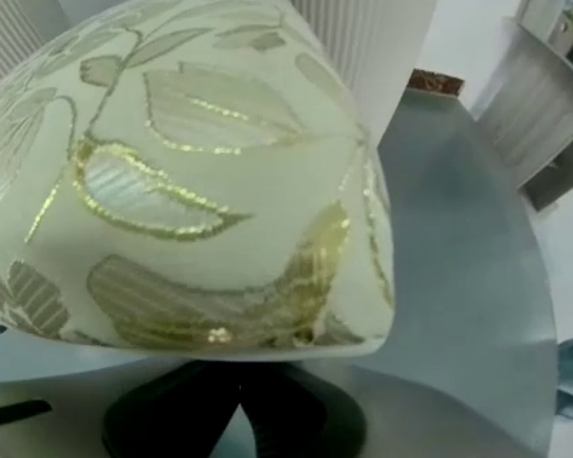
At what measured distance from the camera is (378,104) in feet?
1.149

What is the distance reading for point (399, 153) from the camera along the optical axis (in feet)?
1.896

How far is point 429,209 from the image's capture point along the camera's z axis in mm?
515

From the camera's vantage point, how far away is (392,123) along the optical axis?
2.068ft

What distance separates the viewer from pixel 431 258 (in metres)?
0.463

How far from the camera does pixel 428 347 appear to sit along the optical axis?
0.384m

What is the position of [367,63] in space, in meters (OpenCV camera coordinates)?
(0.126, -0.237, 0.272)

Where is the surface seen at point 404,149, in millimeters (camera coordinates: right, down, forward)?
(341, -226, 586)

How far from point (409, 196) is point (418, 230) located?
9.1cm

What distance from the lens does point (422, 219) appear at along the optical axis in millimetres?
501

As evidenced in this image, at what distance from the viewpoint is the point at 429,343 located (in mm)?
388

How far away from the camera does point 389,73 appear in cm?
29.4

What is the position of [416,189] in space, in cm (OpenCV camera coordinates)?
(33.9, -10.3, 53.4)
